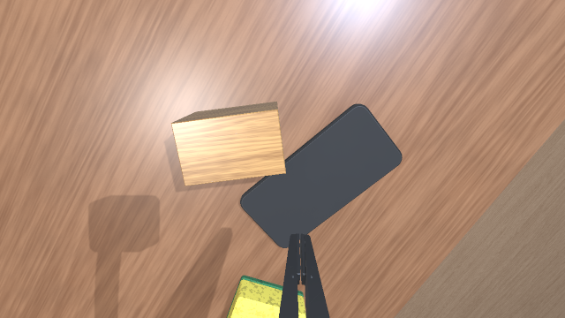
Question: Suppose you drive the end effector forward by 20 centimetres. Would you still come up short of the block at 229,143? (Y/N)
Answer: N

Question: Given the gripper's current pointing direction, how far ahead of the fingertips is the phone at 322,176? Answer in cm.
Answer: 12.6

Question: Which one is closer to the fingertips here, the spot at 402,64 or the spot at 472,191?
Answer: spot at 402,64

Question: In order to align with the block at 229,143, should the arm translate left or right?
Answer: left

